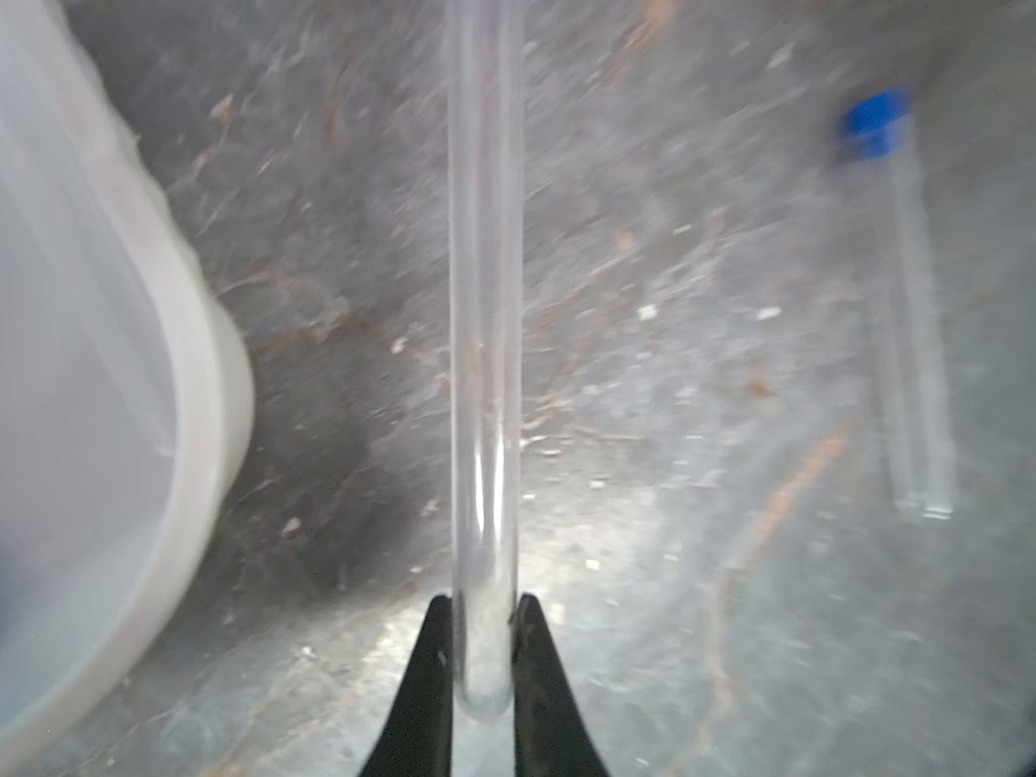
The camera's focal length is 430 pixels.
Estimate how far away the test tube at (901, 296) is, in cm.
16.4
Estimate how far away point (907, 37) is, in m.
0.184
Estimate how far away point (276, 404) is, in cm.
12.3
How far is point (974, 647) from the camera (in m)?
0.188
